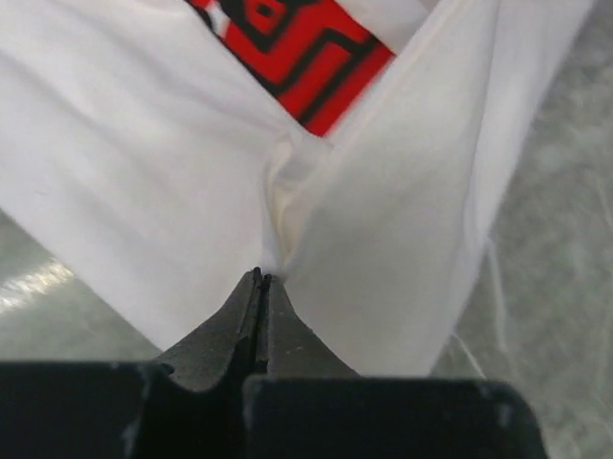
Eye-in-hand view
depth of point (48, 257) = 0.19m
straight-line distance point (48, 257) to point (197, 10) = 0.13m
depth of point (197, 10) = 0.22m
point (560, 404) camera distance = 0.25m
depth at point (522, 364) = 0.24m
